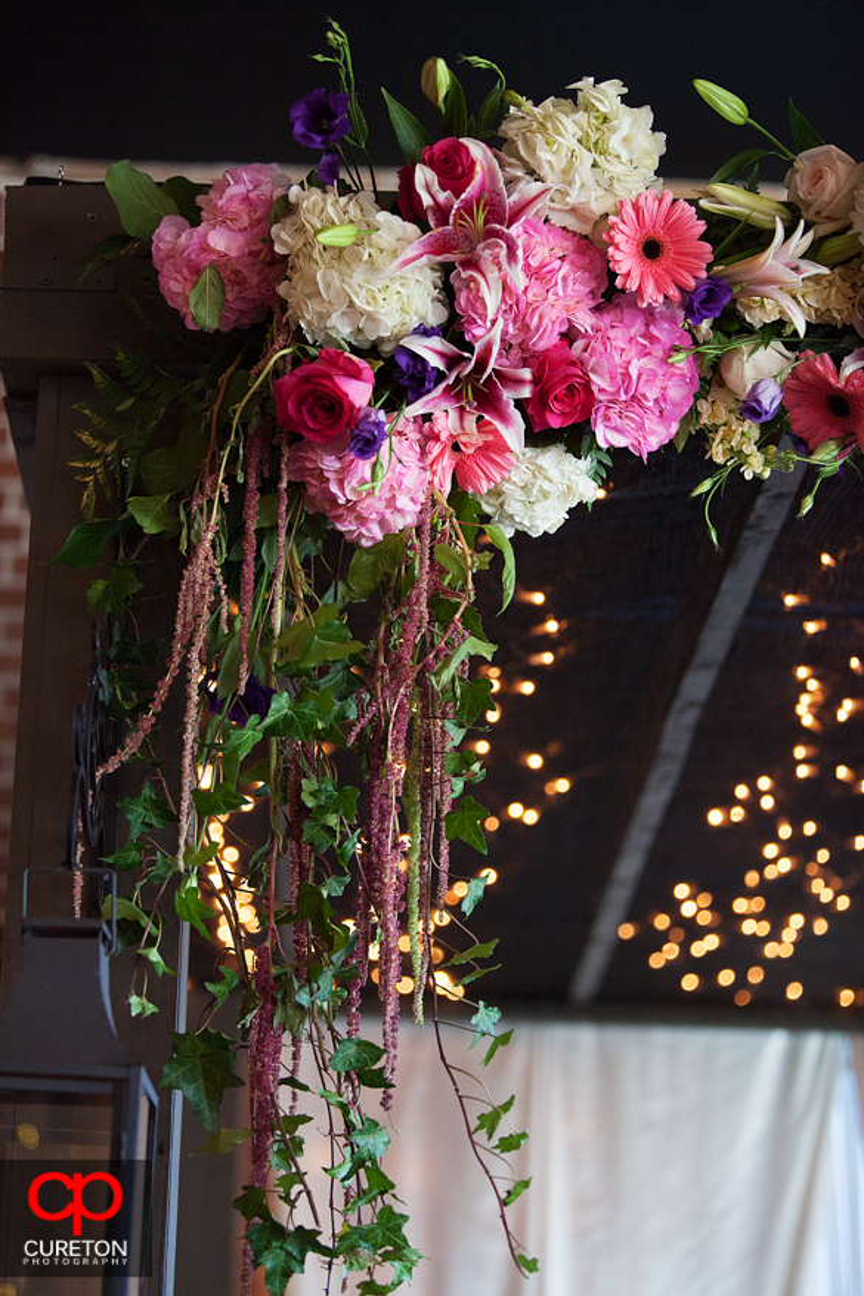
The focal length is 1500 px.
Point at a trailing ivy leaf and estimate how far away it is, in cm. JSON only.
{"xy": [201, 1072], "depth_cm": 114.0}
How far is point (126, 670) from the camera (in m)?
1.288
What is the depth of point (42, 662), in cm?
134.9
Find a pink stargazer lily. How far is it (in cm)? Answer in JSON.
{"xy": [471, 215], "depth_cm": 121.2}
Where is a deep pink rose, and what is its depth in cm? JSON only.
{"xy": [324, 395], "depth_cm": 117.5}
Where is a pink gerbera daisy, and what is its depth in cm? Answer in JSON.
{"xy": [657, 247], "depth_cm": 123.6}
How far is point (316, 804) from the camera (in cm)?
120.7
